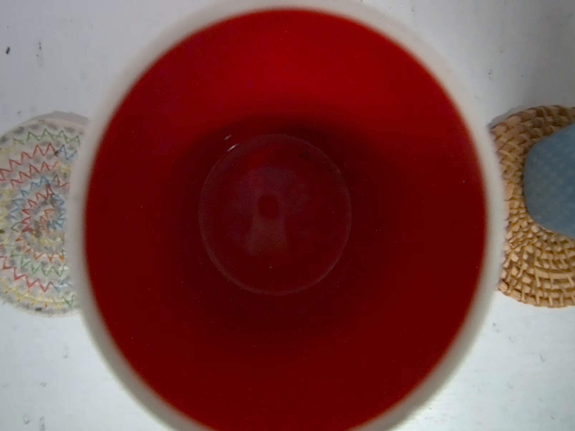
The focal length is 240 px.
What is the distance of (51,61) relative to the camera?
133 mm

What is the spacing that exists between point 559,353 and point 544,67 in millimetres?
158

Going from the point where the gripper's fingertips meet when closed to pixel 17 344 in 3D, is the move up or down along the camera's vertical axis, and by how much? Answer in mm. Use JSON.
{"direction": "down", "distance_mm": 25}

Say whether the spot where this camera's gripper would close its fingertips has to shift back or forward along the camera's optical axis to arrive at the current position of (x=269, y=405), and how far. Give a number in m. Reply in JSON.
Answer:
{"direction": "back", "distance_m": 0.040}

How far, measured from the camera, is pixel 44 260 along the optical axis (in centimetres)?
13.2

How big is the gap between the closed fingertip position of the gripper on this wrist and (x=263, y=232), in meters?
0.049

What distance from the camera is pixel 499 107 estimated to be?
0.148 m

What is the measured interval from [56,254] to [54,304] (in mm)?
27

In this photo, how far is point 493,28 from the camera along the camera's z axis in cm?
14.6

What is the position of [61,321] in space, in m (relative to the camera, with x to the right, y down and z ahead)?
(-0.137, 0.060, 0.140)

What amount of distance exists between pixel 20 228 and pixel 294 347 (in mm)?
167

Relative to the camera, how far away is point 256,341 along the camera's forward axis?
0.272 feet

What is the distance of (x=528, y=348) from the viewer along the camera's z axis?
0.154 metres

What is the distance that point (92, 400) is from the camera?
142 millimetres

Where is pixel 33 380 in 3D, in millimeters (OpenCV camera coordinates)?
(-155, 94, 140)

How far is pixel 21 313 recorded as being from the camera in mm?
138

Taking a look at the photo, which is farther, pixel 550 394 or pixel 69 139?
pixel 550 394

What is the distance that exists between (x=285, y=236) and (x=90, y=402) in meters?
0.155

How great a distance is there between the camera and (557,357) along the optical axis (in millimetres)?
155

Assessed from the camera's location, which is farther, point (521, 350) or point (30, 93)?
point (521, 350)

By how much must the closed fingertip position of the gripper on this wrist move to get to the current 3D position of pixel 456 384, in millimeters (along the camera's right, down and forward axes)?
(107, 46, 57)

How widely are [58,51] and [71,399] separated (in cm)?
19.7

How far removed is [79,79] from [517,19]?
0.259m

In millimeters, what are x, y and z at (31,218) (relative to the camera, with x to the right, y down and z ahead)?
(-147, 2, 130)
